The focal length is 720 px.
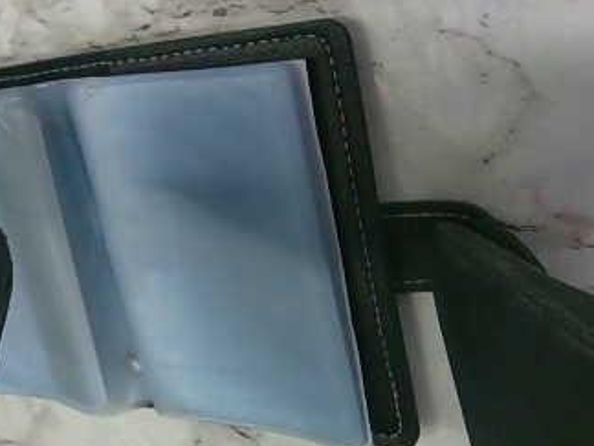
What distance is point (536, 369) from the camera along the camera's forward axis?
102 millimetres

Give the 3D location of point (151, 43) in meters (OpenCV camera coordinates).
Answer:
(-0.032, -0.040, 0.155)

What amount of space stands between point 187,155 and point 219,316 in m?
0.042

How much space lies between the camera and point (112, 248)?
181mm

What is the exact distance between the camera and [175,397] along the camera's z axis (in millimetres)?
197

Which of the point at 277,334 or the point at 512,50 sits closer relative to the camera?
the point at 512,50

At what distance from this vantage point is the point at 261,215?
0.514ft

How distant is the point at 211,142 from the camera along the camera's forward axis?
0.152 meters

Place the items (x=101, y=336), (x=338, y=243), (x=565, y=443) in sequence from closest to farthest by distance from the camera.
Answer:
(x=565, y=443)
(x=338, y=243)
(x=101, y=336)

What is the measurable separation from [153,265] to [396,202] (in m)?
0.063

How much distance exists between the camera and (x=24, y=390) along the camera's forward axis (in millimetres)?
216

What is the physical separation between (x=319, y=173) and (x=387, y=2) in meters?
0.036

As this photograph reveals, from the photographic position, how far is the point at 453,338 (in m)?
0.142

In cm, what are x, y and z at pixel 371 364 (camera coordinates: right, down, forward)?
(1.6, 3.1, 16.8)

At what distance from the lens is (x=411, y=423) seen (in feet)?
0.578

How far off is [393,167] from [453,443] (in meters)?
0.073

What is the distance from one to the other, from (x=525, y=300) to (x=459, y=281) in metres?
0.031

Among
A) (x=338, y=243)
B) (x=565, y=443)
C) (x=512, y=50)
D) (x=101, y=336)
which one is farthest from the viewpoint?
(x=101, y=336)

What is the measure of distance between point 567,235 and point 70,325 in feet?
0.404

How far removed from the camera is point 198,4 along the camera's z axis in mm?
150

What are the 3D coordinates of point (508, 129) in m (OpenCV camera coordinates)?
(0.041, -0.018, 0.141)

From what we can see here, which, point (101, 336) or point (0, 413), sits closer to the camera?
point (101, 336)

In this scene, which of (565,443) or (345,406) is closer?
(565,443)
